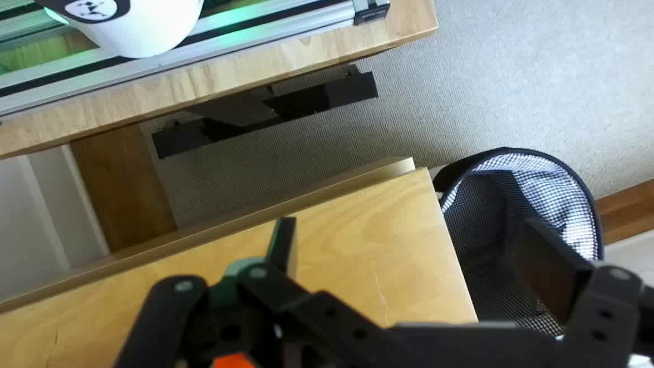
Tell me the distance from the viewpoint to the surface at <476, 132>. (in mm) I'd say 1209 mm.
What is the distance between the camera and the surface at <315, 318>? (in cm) It's roughly 8.7 cm from the lens.
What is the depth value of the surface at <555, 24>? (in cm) Estimated at 118.8 cm.
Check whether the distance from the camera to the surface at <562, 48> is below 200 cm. Yes.
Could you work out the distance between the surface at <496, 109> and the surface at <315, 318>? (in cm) Just about 124.9 cm.
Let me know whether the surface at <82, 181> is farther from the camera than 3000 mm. No.
